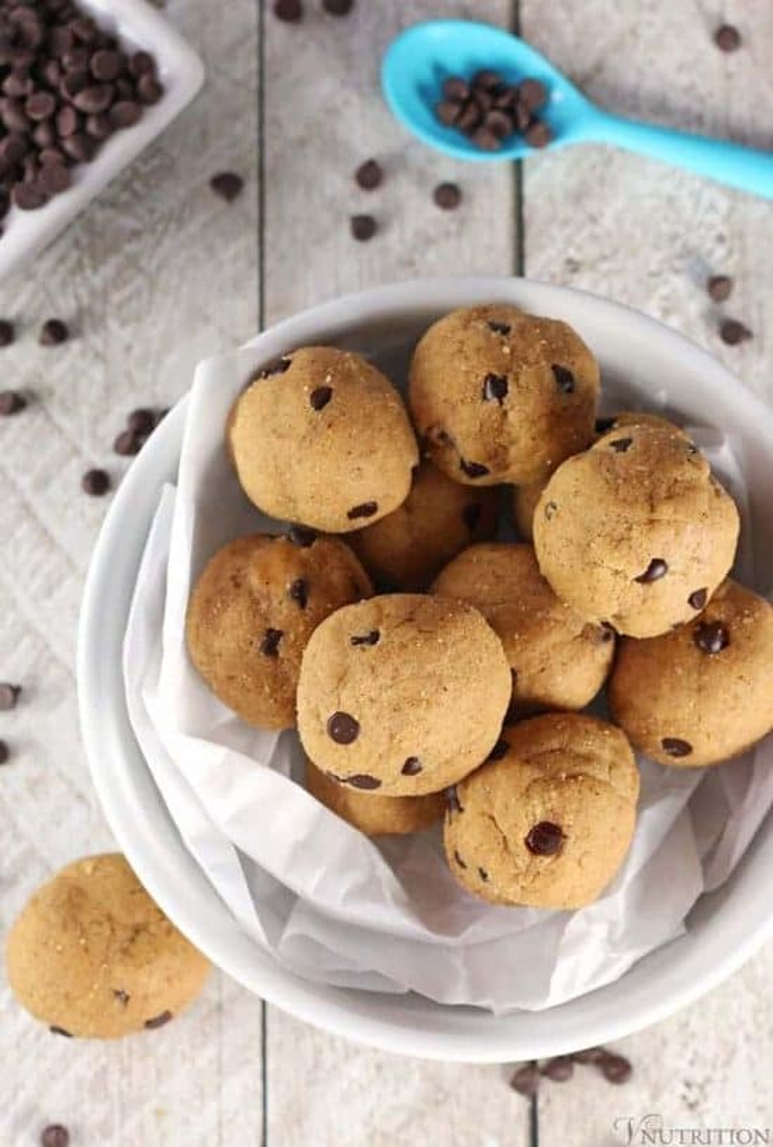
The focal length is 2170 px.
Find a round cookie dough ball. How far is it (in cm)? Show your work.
Location: (402, 695)
Edges: (301, 737), (503, 652)
Span in pixels = √((503 − 301)² + (737 − 652)²) = 219 px
Actual span ≈ 3.6 cm
Depth = focal length × actual span ÷ span in pixels = 2170 × 3.6 ÷ 219 = 35.7 cm
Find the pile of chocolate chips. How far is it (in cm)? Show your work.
Location: (494, 110)
Edges: (442, 100), (548, 127)
Span in pixels = √((548 − 442)² + (127 − 100)²) = 109 px
Actual span ≈ 2.4 cm
Depth = focal length × actual span ÷ span in pixels = 2170 × 2.4 ÷ 109 = 47.8 cm
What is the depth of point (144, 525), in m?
0.41
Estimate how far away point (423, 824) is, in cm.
39.7
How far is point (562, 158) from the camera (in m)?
0.48
